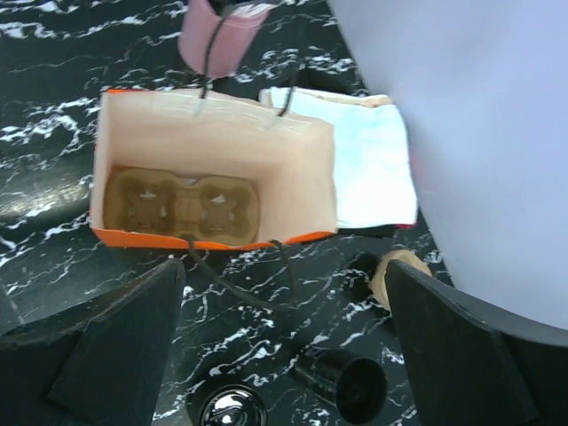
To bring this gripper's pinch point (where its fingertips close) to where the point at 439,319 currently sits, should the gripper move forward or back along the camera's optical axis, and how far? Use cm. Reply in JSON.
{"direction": "back", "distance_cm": 5.4}

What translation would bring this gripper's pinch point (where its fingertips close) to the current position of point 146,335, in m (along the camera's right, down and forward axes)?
(-0.042, 0.018, -0.041)

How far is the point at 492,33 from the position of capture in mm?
503

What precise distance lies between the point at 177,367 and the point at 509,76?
64.9 centimetres

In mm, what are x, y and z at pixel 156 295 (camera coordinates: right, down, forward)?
(-44, 27, 116)

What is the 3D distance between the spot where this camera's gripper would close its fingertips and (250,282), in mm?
432

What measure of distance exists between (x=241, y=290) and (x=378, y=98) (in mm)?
450

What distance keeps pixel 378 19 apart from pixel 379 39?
0.035 m

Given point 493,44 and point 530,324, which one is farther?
point 493,44

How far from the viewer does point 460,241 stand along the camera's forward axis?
27.76 inches

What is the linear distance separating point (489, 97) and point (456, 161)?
0.424ft

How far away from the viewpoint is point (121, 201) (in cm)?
48.0

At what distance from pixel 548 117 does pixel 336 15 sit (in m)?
0.453

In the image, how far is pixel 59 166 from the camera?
47.5 cm

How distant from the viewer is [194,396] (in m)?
0.504

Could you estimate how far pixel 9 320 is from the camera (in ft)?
1.407

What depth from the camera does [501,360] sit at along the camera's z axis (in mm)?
68

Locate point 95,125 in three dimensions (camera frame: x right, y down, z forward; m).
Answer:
(-0.279, -0.133, 0.501)

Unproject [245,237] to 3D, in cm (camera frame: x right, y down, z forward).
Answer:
(-6.5, 3.2, 53.8)

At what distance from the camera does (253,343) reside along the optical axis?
556mm

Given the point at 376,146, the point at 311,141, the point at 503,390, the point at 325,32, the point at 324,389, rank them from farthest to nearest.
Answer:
the point at 325,32, the point at 376,146, the point at 324,389, the point at 311,141, the point at 503,390

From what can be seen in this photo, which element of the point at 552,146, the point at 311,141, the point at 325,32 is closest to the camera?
the point at 311,141

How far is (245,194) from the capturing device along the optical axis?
0.547 m

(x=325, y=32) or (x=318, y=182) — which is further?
(x=325, y=32)

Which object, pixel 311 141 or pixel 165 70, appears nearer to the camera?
pixel 311 141

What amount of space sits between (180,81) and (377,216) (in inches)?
15.96

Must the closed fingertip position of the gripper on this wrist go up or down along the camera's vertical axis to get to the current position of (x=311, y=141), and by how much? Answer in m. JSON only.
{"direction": "up", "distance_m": 0.097}
